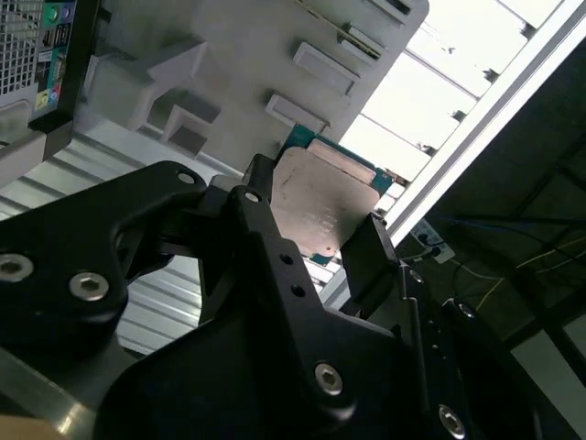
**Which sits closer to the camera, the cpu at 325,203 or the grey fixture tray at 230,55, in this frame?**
cpu

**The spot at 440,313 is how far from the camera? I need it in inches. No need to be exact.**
4

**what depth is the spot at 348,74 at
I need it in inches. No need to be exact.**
12

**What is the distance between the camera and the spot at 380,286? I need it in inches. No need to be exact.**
5

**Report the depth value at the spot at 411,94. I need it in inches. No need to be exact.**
13

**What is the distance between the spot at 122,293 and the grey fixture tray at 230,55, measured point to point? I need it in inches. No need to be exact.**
11

